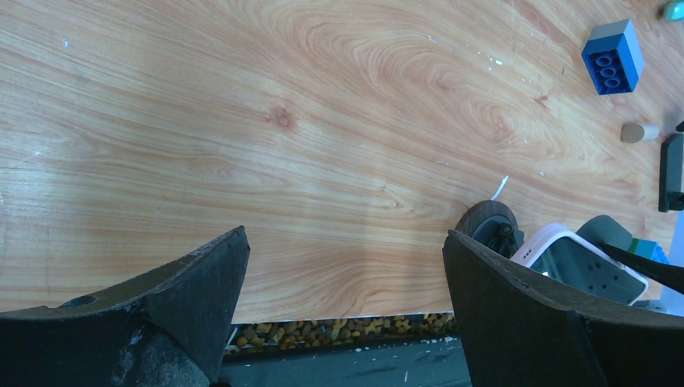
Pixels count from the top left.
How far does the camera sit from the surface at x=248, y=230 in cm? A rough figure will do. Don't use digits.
nineteen centimetres

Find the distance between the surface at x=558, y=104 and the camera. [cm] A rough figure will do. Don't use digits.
thirty-four centimetres

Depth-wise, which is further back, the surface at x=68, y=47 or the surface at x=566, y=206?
the surface at x=566, y=206

